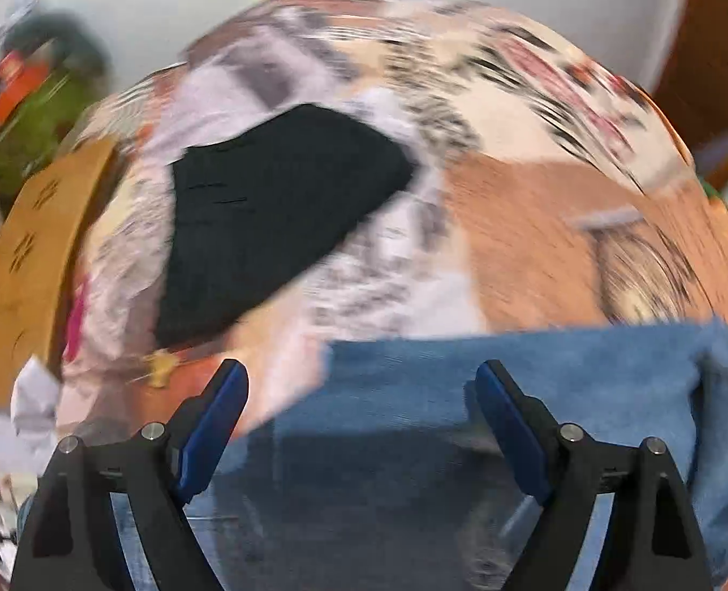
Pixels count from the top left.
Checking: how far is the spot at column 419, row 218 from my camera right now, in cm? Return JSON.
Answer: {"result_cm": 23.3}
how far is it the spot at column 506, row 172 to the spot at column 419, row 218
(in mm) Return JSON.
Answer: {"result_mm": 79}
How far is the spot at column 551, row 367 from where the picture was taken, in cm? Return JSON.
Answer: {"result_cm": 13.1}
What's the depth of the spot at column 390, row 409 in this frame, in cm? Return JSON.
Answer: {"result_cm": 13.4}
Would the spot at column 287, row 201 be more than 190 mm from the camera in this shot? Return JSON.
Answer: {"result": true}
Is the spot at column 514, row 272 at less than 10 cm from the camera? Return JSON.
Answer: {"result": false}
